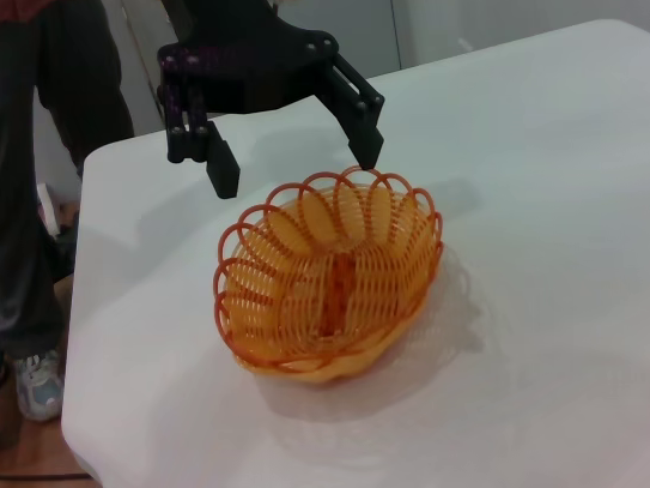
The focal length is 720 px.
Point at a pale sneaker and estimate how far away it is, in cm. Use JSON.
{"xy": [36, 386], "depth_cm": 151.2}
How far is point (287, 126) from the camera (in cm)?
72.2
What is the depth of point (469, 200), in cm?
56.8
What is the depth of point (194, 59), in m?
0.371
